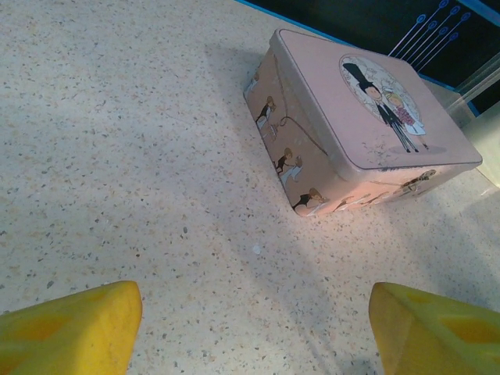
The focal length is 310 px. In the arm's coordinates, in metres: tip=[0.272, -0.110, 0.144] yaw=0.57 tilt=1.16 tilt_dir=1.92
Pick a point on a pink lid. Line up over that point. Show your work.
Pink lid: pixel (377, 119)
Where the gripper would land: (158, 353)
Error right in the image ≈ 0.155 m
Error up in the image ≈ 0.205 m
Image right, in the arm's axes = (cos(yaw), sin(yaw)) = (cos(0.57), sin(0.57)) = (0.842, 0.540)
Image up, in the arm's axes = (-sin(yaw), cos(yaw)) = (-0.540, 0.842)
Move = error right × image right + error up × image up = 0.155 × (0.842, 0.540) + 0.205 × (-0.540, 0.842) = (0.020, 0.256) m
Target = tip + move = (0.272, -0.110) + (0.020, 0.256) = (0.292, 0.146) m
Distance to move = √(0.020² + 0.256²) = 0.257 m
Lined up to begin with (within 0.02 m)? 0.257 ≥ 0.02, so no
